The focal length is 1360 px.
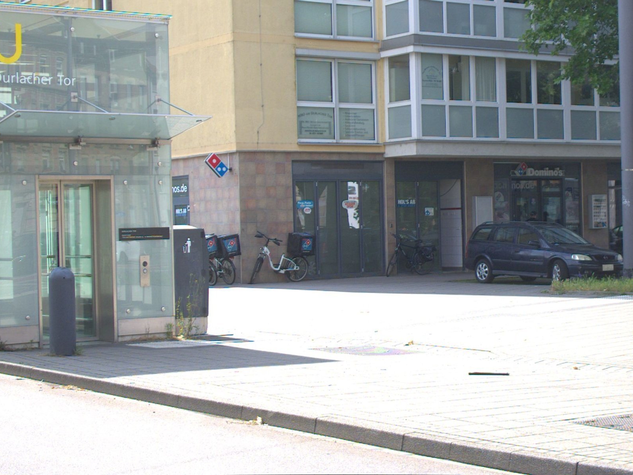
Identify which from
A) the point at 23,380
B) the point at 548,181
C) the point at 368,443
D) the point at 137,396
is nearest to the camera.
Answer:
the point at 368,443

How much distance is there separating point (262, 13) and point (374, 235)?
6566mm

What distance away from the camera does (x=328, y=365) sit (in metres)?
14.8

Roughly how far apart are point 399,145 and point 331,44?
10.6ft

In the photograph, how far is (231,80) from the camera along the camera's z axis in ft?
112

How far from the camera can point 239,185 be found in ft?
112

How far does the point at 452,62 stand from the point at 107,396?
24.0 metres

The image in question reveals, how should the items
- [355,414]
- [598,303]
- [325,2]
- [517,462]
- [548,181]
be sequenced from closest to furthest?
[517,462] → [355,414] → [598,303] → [325,2] → [548,181]

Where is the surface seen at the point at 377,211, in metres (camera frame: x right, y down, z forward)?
(1.63, -0.68, 36.21)

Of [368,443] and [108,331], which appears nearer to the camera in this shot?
[368,443]

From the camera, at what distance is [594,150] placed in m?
38.1

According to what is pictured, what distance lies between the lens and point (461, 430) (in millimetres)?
10021

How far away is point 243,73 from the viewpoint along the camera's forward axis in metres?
33.5

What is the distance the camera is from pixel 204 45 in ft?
115

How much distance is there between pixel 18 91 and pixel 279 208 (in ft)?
57.5

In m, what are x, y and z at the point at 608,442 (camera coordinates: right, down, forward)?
(2.03, 1.41, 9.37)

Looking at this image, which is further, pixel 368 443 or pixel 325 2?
pixel 325 2

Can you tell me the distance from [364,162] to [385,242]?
2210 millimetres

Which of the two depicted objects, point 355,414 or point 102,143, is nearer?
point 355,414

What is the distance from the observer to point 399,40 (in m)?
35.8

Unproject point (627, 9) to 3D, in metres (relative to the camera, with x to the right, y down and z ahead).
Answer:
(6.48, -4.72, 28.16)

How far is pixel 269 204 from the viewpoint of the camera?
3396 cm

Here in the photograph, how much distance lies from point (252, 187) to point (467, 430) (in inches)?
945
